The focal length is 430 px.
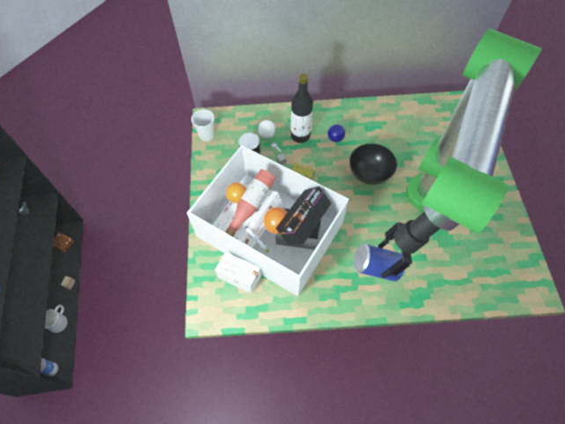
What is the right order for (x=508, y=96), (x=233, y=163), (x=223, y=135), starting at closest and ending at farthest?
(x=508, y=96), (x=233, y=163), (x=223, y=135)

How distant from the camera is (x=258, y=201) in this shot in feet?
4.463

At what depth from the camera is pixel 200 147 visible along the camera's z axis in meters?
1.657

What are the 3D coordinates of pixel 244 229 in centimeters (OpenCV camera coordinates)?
(-11.9, 5.4, 136.8)

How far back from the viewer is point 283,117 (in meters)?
1.723

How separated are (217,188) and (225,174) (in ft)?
0.176

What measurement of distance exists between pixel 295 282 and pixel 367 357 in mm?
939

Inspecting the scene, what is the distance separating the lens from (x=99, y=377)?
1.969m

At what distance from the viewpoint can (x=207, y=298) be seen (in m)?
1.374

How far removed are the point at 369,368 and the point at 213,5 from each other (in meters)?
1.631

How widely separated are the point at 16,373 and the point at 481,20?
2.116m

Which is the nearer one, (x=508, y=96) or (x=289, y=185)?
(x=508, y=96)

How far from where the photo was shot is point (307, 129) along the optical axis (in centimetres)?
160.4

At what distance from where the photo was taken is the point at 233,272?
1.335 metres

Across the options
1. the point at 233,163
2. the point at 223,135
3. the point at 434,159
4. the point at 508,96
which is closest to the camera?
the point at 508,96

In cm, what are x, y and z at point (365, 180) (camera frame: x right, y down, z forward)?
(28.2, -10.8, 150.5)

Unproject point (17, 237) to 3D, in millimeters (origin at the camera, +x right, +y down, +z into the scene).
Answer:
(-1227, 116, 1969)

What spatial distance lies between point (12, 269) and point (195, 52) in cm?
125.0

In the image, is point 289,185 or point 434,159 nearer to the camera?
point 434,159

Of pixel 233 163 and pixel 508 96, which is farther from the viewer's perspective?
pixel 233 163

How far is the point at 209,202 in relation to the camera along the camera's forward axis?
1427mm

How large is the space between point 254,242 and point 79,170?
1.615m

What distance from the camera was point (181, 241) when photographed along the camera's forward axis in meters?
2.295
